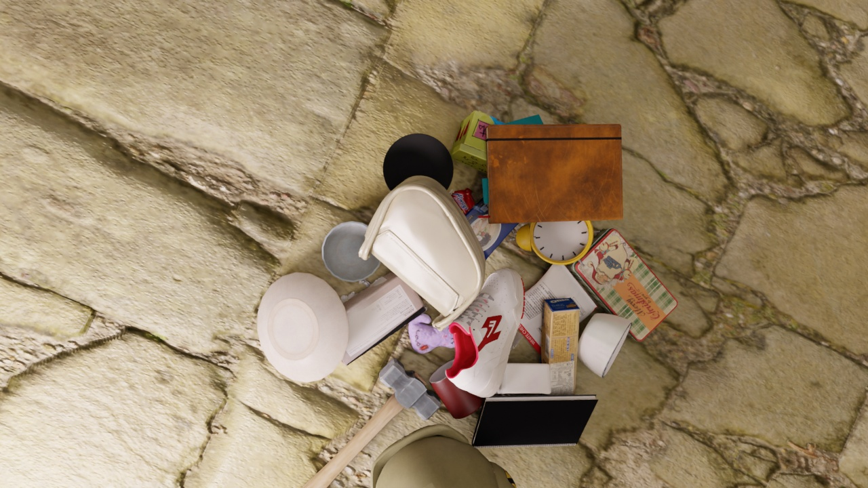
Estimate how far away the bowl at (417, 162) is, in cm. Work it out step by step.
Endpoints: (383, 162), (453, 162)
Real span ~ 12.5 cm
Apparent span = 453 - 383 = 70 px
Focal length ~ 620 px
Depth = focal length * real span / apparent span = 620 * 12.5 / 70 = 110.7 cm
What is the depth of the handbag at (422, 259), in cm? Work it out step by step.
Endpoints: (381, 201), (479, 293)
Real span ~ 22.8 cm
Apparent span = sqrt((479 - 381)**2 + (293 - 201)**2) = 134 px
Depth = focal length * real span / apparent span = 620 * 22.8 / 134 = 105.5 cm
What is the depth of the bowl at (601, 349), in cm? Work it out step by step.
Endpoints: (622, 317), (593, 372)
Real span ~ 11.5 cm
Apparent span = sqrt((622 - 593)**2 + (372 - 317)**2) = 62 px
Depth = focal length * real span / apparent span = 620 * 11.5 / 62 = 115.0 cm
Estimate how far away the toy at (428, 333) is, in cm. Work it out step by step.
Endpoints: (408, 335), (452, 335)
Real span ~ 8.0 cm
Apparent span = 452 - 408 = 44 px
Depth = focal length * real span / apparent span = 620 * 8.0 / 44 = 112.7 cm
